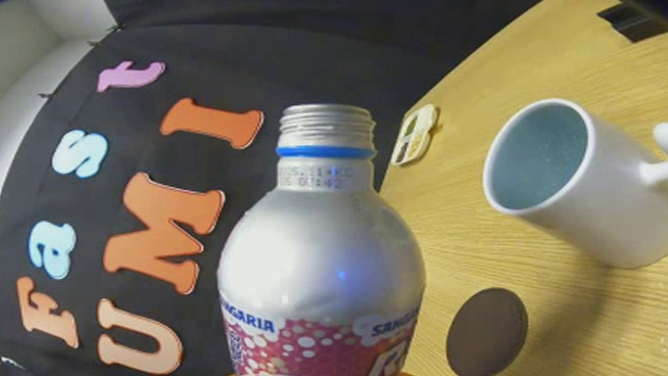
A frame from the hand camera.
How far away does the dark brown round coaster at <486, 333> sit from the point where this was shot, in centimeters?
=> 17.3 cm
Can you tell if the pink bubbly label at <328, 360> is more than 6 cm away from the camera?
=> yes
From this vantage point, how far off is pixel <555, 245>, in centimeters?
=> 15.4 cm
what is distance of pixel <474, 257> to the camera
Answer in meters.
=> 0.224 m
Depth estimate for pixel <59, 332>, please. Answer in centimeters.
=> 59.9 cm
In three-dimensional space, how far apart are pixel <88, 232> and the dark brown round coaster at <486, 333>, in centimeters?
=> 83.8 cm
